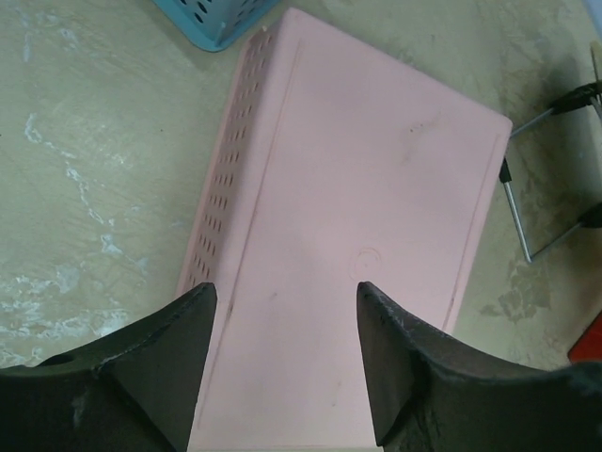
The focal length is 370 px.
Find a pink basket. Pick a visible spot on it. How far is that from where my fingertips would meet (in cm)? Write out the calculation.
Where the fingertips would meet: at (285, 290), depth ≈ 14.8 cm
Pink basket: at (354, 169), depth ≈ 23.0 cm
Forward = object depth − fingertip depth = 23.0 − 14.8 = 8.2 cm
Right of the fingertips ≈ 3.9 cm
Down from the fingertips ≈ -6.2 cm
Distance = √(forward² + right² + down²) = √(8.2² + 3.9² + (-6.2)²) = 11.0 cm
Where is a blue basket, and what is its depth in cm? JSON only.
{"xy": [212, 24], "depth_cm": 24.2}
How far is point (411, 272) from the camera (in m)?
0.257
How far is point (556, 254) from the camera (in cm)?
44.4
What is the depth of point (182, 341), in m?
0.103
